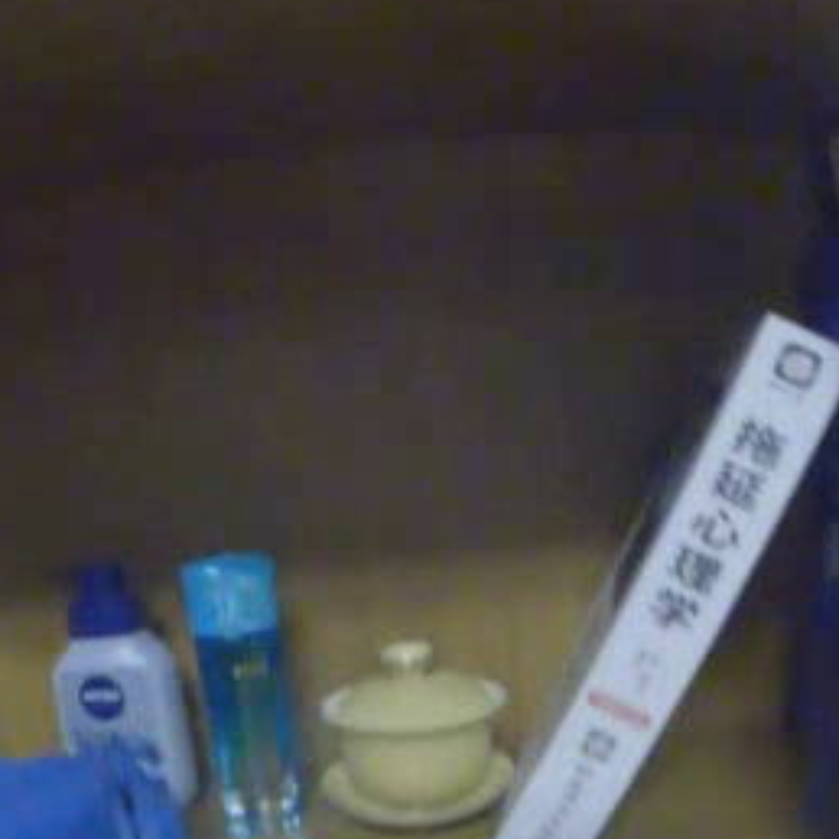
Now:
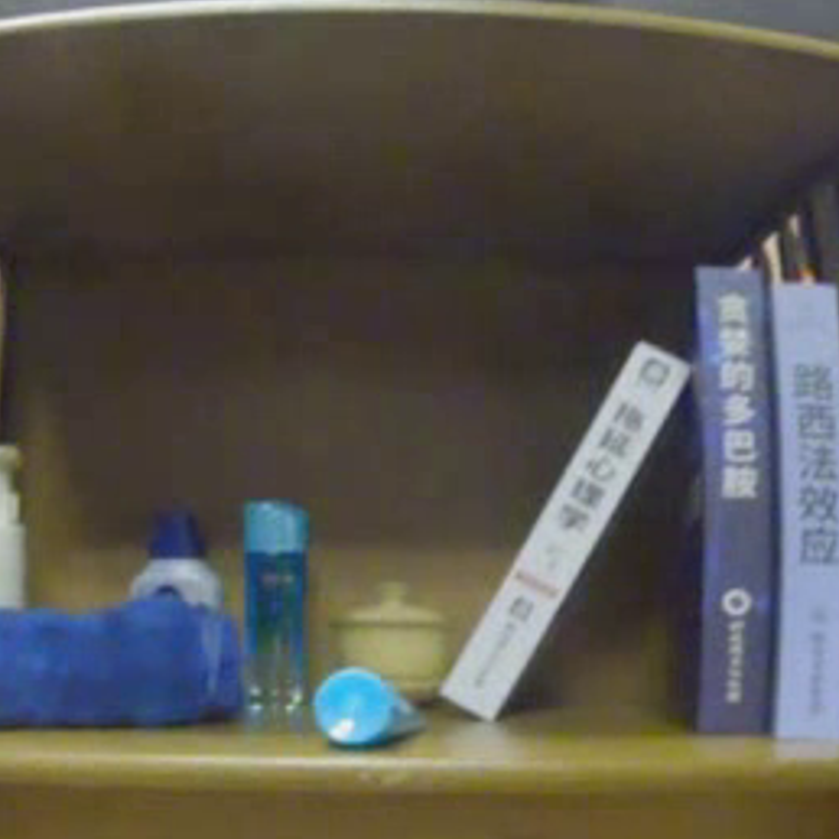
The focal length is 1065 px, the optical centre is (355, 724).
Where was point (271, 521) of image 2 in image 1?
[224, 588]
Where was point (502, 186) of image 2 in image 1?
[510, 41]
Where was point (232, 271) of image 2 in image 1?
[121, 188]
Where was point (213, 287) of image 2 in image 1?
[97, 216]
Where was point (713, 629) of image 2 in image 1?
out of view
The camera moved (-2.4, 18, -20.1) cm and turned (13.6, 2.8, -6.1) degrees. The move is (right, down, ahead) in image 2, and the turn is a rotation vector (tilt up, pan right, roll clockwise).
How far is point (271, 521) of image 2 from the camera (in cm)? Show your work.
Same point in image 1: (224, 588)
Lens distortion: too large to triangulate
Depth by eye ≈ 65.1 cm
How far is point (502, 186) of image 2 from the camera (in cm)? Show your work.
Same point in image 1: (510, 41)
Lens distortion: too large to triangulate
Depth by eye ≈ 58.3 cm
